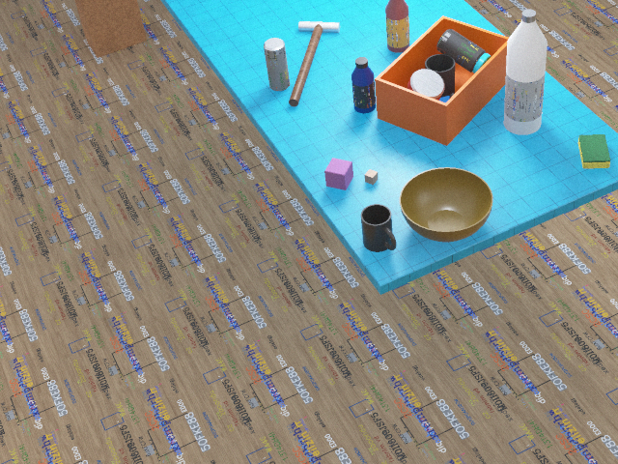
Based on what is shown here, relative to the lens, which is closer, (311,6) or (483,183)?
(483,183)

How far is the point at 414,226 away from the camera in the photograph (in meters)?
2.23

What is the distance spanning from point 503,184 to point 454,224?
0.17 metres

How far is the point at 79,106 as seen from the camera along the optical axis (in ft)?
13.90

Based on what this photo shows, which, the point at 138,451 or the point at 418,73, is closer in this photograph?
the point at 418,73

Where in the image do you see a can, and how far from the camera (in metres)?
(427, 83), 2.512 metres

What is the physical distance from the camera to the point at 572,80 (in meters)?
4.05

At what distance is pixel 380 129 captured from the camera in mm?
2568

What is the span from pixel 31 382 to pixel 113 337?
28.5 centimetres

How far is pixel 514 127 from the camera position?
2.50 metres

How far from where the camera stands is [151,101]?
165.93 inches

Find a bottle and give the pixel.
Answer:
(524, 76)

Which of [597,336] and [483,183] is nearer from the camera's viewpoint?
[483,183]

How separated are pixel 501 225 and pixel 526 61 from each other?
1.227ft

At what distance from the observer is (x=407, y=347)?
3230 mm

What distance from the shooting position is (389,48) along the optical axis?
2.78 meters

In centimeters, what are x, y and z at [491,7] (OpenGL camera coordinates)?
(76.5, 94.3, -444.7)

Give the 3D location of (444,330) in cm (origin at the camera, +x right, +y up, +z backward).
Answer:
(41.8, -30.2, -326.3)

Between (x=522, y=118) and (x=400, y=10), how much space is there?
45.9cm
